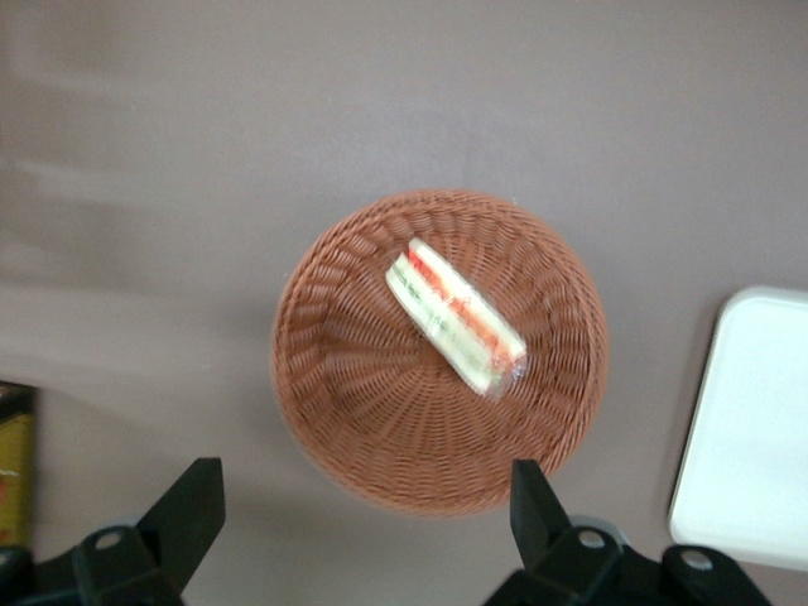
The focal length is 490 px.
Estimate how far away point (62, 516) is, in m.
0.522
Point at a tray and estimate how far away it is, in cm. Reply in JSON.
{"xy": [751, 428], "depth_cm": 48.3}
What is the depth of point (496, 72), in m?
0.441
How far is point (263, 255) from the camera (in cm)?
47.3
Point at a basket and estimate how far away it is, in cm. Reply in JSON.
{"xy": [341, 404], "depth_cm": 48.3}
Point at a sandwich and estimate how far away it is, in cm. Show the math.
Pixel: (455, 316)
Edge pixels: (429, 340), (480, 295)
Size in the image = √((480 − 429)² + (340 − 295)²) = 68 px
Actual size ≈ 5.4 cm
Depth = focal length × actual size / size in the image = 490 × 5.4 / 68 = 38.9 cm
